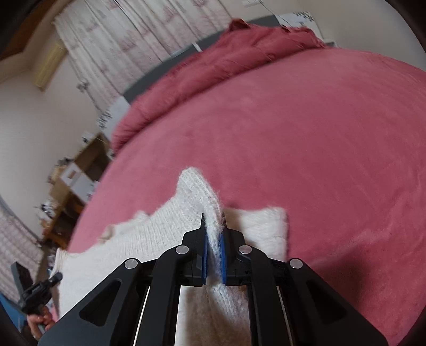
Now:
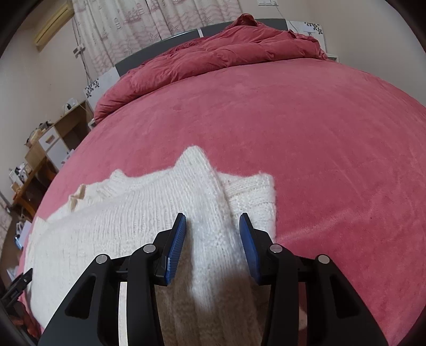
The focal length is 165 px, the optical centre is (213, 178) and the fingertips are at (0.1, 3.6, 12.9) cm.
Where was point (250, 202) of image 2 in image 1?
[260, 235]
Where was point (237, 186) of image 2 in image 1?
[247, 219]
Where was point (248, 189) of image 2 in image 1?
[257, 223]
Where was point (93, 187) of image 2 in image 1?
[120, 228]
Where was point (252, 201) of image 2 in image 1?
[261, 234]
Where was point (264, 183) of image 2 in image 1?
[274, 217]
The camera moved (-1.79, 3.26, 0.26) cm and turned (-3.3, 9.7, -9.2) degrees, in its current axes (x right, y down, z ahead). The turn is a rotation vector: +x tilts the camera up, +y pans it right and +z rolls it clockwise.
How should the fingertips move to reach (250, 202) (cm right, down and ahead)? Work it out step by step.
Same point in image 1: (260, 235)
Lens distortion: too large to triangulate
Depth by eye ≈ 13.5 cm
Right of the camera = (x − centre x) × depth / focal length = (250 − 213) × 13.5 / 165 = 3.0 cm
Down from the camera = (y − centre y) × depth / focal length = (202 − 178) × 13.5 / 165 = 2.0 cm
From the fingertips = (right, down, depth) − fingertips = (3.0, 2.0, 13.5) − (0.1, 3.6, 12.9) = (2.9, -1.6, 0.6) cm
If I closed now, would that point be between the fingertips? maybe
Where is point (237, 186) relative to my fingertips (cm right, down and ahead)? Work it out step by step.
Same point in image 1: (247, 219)
Lens distortion: too large to triangulate
Depth by eye ≈ 14.6 cm
Right of the camera = (x − centre x) × depth / focal length = (237 − 213) × 14.6 / 165 = 2.1 cm
Down from the camera = (y − centre y) × depth / focal length = (186 − 178) × 14.6 / 165 = 0.7 cm
From the fingertips = (right, down, depth) − fingertips = (2.1, 0.7, 14.6) − (0.1, 3.6, 12.9) = (2.0, -2.9, 1.7) cm
If I closed now, would that point be between the fingertips? no
